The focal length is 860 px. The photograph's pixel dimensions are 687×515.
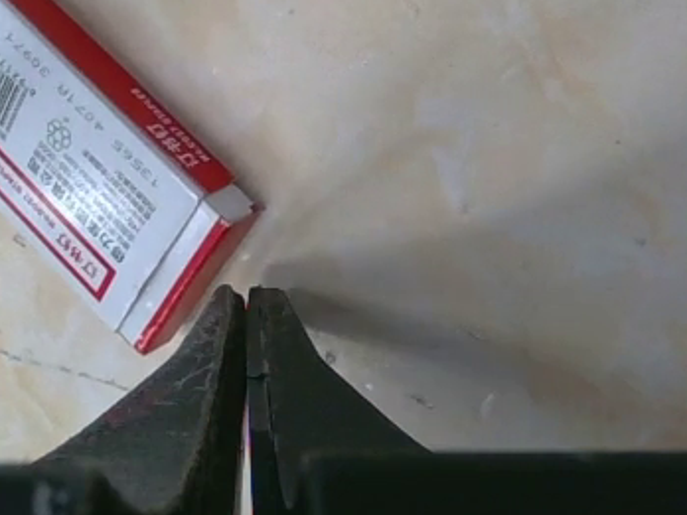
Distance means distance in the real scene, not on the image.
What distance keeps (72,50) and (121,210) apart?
29 mm

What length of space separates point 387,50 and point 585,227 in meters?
0.04

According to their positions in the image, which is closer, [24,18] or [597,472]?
[597,472]

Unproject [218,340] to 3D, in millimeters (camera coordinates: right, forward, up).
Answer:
(-17, 112, -11)

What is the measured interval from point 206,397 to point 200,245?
0.171ft

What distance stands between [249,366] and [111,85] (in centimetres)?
6.0

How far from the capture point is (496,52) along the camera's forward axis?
11.5 cm

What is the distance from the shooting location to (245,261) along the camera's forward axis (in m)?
0.15

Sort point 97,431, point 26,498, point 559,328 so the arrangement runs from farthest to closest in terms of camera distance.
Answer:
1. point 559,328
2. point 97,431
3. point 26,498

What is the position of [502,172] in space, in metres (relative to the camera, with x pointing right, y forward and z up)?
(0.022, 0.122, 0.012)

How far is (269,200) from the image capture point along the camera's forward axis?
0.473ft

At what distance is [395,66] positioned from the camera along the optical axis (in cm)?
12.3

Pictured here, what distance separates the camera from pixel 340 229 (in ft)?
0.46

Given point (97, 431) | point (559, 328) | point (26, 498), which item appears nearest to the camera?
point (26, 498)

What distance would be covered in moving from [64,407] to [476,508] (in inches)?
7.10

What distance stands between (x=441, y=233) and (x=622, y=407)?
36 mm

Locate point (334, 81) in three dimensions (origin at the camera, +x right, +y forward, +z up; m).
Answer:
(-0.002, 0.129, 0.027)

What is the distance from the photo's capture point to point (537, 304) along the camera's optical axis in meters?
0.13

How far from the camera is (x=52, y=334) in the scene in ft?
0.62

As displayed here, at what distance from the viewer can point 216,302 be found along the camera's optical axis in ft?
0.43

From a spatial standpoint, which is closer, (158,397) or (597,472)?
(597,472)

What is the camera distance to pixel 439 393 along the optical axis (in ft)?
0.47

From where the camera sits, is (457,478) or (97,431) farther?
(97,431)
